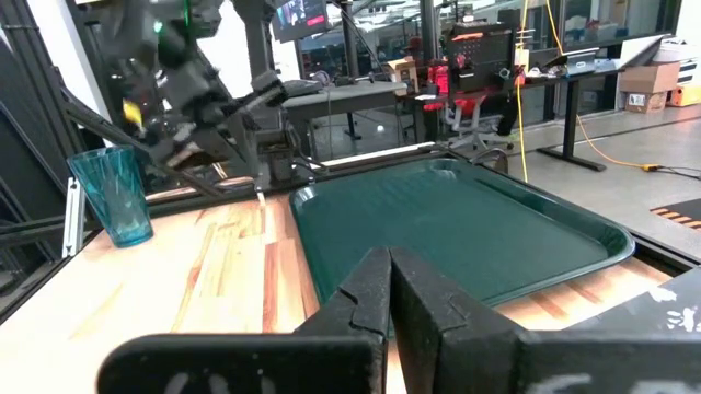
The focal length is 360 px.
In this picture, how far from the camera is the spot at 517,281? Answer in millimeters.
~372 millimeters
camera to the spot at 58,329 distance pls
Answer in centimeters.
~40.2 centimeters
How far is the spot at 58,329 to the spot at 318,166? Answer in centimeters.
~52.0 centimeters
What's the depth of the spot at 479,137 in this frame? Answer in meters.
~3.334 meters
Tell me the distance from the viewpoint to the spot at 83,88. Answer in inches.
~123.3 inches
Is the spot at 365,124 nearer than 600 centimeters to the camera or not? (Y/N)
Y
